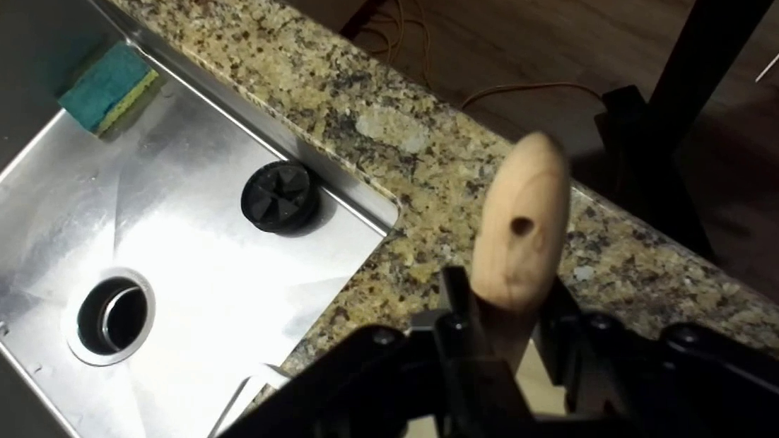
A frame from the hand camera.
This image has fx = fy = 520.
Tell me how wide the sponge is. ~7.8 cm
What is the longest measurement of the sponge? ~11.3 cm
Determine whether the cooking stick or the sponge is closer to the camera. the cooking stick
